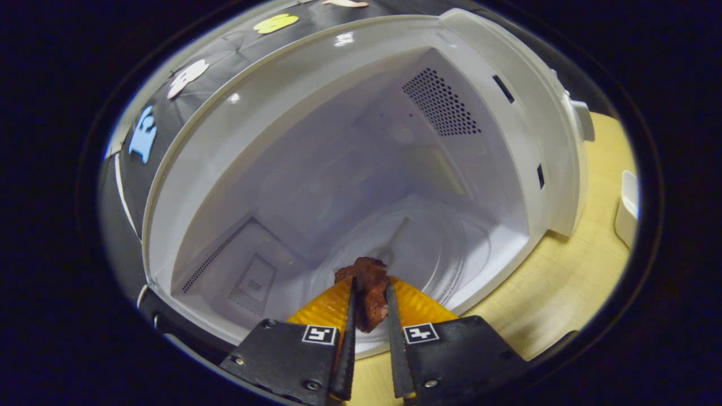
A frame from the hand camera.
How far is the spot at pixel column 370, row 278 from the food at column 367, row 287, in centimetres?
0.9 cm
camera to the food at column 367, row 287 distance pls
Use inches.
4.9 in
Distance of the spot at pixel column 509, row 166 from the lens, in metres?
0.101 m
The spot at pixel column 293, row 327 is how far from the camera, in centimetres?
6.5 cm
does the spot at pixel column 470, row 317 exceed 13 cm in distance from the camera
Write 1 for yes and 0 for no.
0
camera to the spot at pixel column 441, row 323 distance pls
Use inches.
2.6 in
